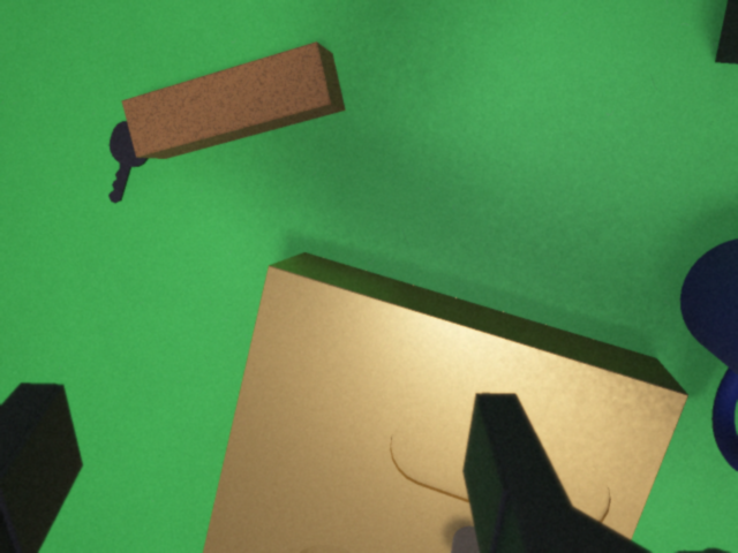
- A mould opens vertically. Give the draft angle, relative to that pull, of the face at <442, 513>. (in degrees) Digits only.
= 90
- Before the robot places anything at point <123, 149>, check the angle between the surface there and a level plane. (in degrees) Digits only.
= 0
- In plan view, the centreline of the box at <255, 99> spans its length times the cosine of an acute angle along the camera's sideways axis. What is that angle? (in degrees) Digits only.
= 13
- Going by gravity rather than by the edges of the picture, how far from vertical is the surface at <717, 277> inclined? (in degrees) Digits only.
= 0
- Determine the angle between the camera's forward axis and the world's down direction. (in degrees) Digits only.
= 15
